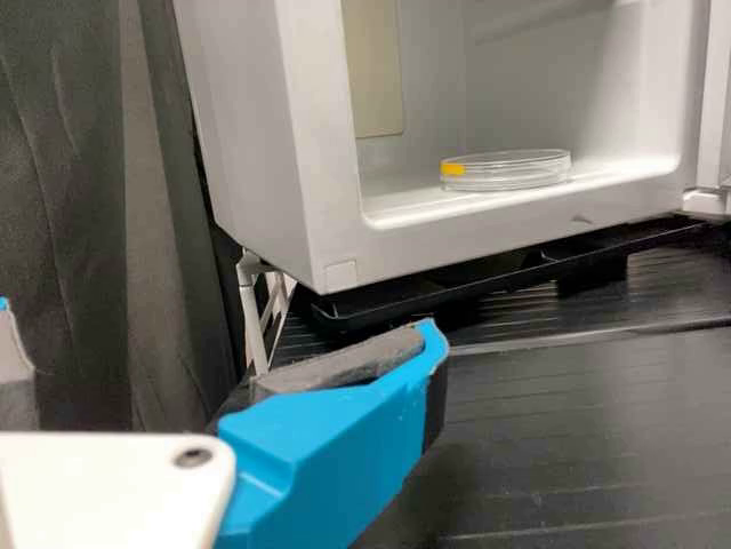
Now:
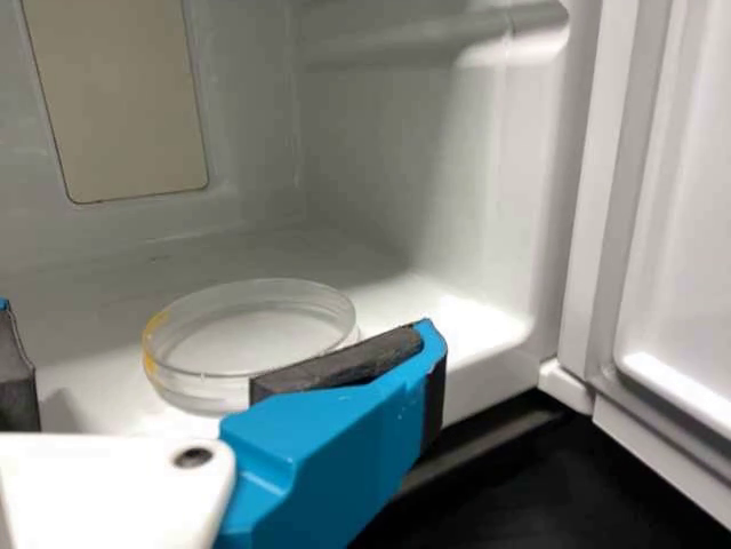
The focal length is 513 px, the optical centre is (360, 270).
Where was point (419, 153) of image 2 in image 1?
[582, 73]
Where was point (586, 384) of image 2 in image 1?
[720, 191]
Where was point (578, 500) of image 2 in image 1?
[719, 267]
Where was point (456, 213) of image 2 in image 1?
[615, 104]
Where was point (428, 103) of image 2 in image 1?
[591, 36]
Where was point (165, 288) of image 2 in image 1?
[399, 183]
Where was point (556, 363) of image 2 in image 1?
[695, 190]
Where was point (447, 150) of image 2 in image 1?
[607, 63]
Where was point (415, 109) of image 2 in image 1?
[579, 43]
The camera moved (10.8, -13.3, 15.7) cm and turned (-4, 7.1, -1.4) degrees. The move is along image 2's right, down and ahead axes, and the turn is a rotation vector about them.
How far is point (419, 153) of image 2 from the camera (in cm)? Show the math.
Match in image 1: (582, 73)
Lens distortion: small
Without the rotation = (582, 73) rotated by (4, -7.1, 1.4) degrees = (520, 45)
Parallax in y = 45 − 153 = -108 px
Pixels from centre = 45 − 270 = -225 px
Depth = (focal length × move down − pixels from centre × move ahead) / parallax = (513 × (-13.3) − (-225) × 15.7) / (-108) = (-6822.9 − (-3532.5)) / (-108) = -3290.4 / (-108) = 30.5 cm
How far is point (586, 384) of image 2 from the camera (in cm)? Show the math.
Match in image 1: (720, 191)
Lens distortion: small
Without the rotation = (720, 191) rotated by (4, -7.1, 1.4) degrees = (638, 169)
Parallax in y = 169 − 384 = -215 px
Pixels from centre = 169 − 270 = -101 px
Depth = (focal length × move down − pixels from centre × move ahead) / parallax = (513 × (-13.3) − (-101) × 15.7) / (-215) = (-6822.9 − (-1585.7)) / (-215) = -5237.2 / (-215) = 24.4 cm
